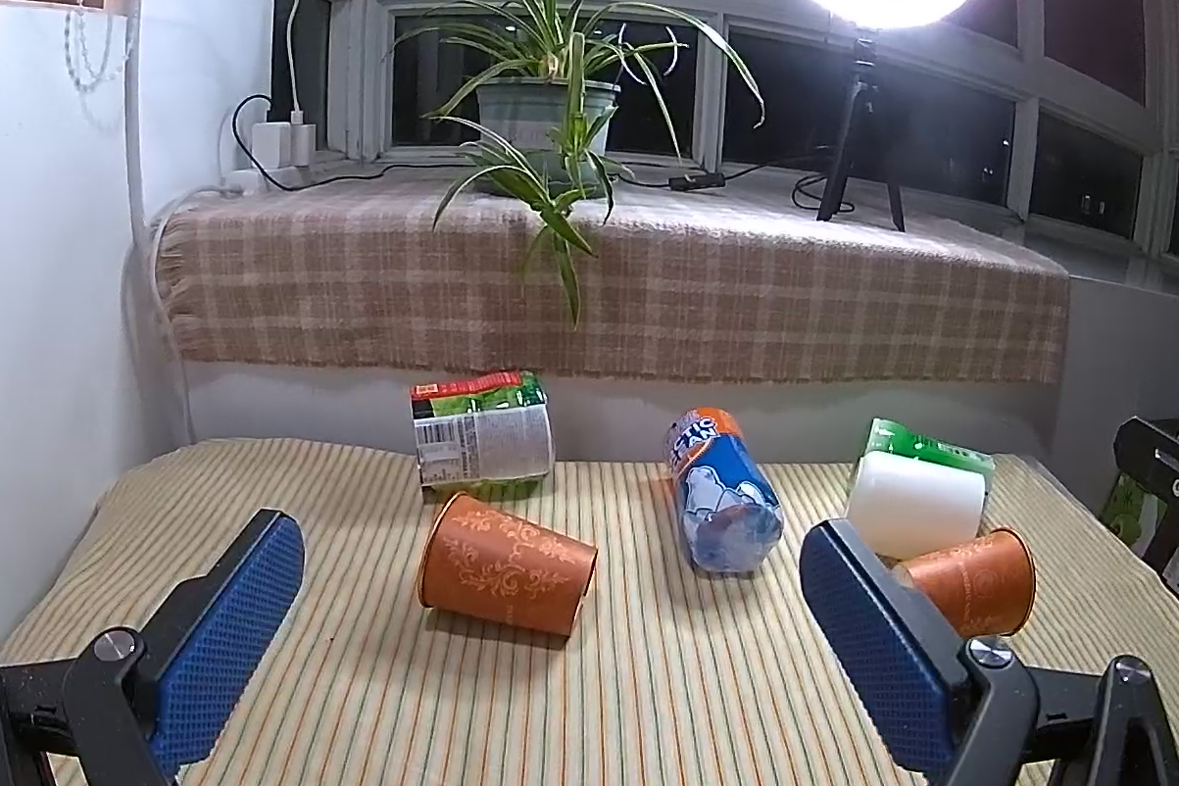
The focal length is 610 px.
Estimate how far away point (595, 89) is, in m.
0.549
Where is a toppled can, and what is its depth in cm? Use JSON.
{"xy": [484, 427], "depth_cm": 41.6}
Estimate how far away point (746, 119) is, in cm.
117.0
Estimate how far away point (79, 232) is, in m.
0.383
